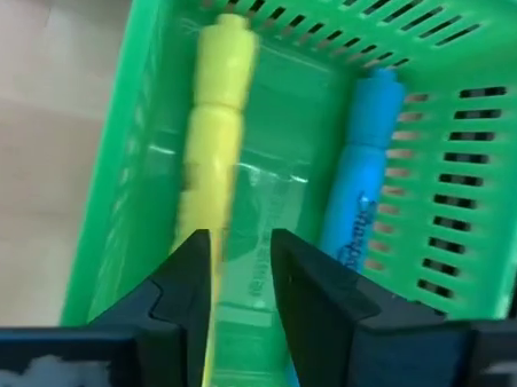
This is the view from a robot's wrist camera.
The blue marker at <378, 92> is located 0.076 metres from the end effector's fingertips.
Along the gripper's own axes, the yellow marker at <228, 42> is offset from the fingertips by 0.005 metres to the left, 0.056 metres up and 0.027 metres forward.
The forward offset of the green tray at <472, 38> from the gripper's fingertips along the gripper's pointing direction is 0.024 metres.
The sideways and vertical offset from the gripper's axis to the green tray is 0.068 metres to the right and 0.058 metres up.
